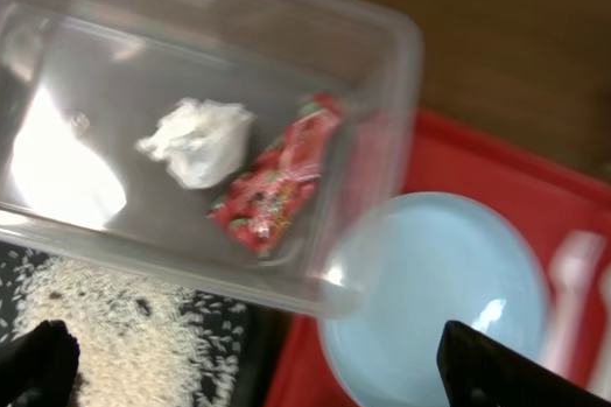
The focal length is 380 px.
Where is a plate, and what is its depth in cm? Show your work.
Pixel: (461, 274)
Edge pixels: (329, 363), (522, 241)
Span in the image = sqrt((522 - 329)**2 + (363 - 241)**2) = 228 px
Physical span ~ 19.0 cm
Distance = focal length * physical span / span in the image = 380 * 19.0 / 228 = 31.7 cm
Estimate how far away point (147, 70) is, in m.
0.308
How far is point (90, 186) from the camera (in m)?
0.293
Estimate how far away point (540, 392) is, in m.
0.062
